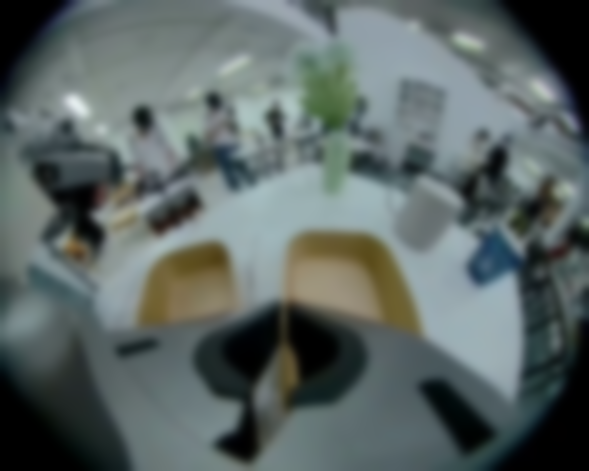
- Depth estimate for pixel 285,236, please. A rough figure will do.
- Around 21 cm
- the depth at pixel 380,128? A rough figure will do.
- Around 211 cm
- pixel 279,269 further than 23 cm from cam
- Nope
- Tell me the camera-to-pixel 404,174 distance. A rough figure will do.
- Around 205 cm
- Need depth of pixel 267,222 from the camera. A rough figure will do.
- Around 24 cm
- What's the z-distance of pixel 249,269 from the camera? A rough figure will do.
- Around 18 cm
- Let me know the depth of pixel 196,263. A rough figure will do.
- Around 16 cm
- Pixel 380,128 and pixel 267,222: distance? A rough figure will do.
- Around 347 cm
